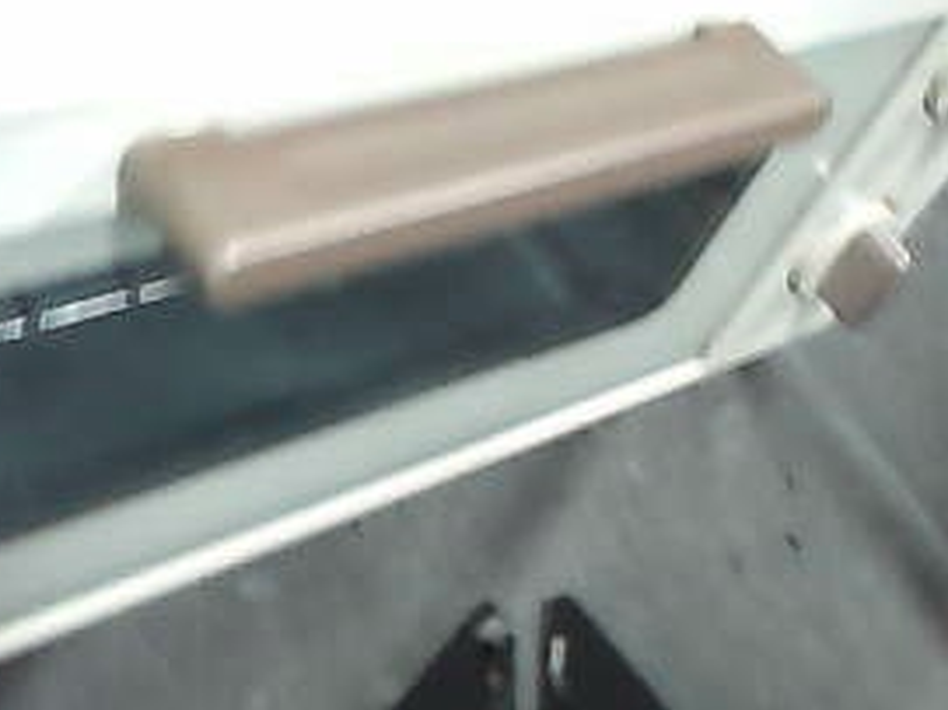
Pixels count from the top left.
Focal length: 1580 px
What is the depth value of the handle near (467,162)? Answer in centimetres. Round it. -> 26 cm.
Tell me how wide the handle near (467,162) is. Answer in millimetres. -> 27 mm.
